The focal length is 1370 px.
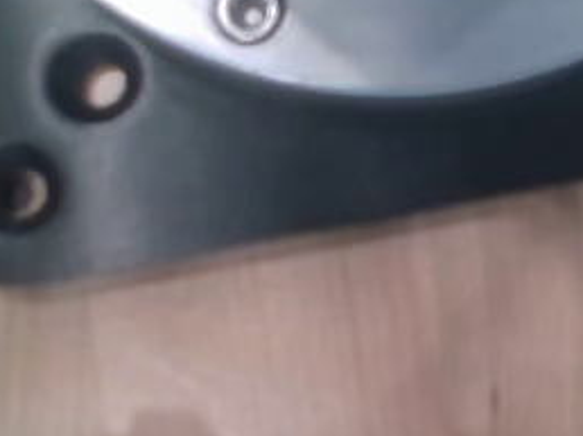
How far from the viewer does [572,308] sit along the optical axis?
17.4cm

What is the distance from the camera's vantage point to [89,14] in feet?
0.595

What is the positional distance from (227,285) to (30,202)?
0.028m

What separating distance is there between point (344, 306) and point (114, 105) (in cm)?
4.0

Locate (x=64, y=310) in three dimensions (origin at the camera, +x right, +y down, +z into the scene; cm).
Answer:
(-2.9, 1.2, 18.4)

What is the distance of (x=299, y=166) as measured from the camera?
17.7cm

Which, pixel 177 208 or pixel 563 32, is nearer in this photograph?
pixel 563 32

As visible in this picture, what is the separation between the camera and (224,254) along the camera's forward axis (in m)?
0.181

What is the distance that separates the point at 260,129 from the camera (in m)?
0.178

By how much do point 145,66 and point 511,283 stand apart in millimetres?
54

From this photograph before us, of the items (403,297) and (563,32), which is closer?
(563,32)

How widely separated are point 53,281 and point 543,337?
0.063m

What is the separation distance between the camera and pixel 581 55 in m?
0.156

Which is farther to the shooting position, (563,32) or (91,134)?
(91,134)

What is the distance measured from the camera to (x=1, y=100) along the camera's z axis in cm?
18.2

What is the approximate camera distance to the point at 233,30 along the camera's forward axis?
6.41 inches

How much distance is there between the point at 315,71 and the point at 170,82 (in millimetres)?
22

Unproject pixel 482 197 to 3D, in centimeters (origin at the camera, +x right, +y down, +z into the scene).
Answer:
(2.4, -0.3, 17.3)

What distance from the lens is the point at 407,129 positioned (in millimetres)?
165

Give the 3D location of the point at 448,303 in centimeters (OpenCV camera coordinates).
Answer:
(2.0, 1.1, 17.7)
